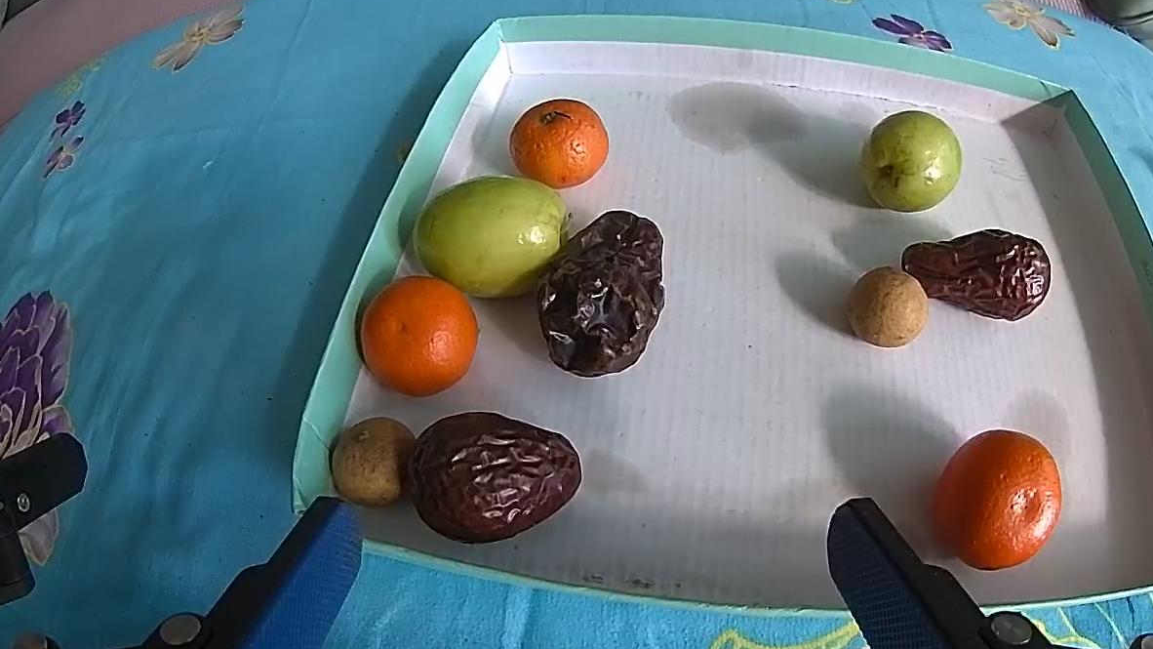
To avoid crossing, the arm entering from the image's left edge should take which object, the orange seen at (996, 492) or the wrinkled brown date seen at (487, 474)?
The wrinkled brown date.
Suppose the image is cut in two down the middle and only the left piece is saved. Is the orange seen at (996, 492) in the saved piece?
No.
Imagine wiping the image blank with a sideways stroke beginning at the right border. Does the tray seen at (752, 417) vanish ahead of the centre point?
Yes.
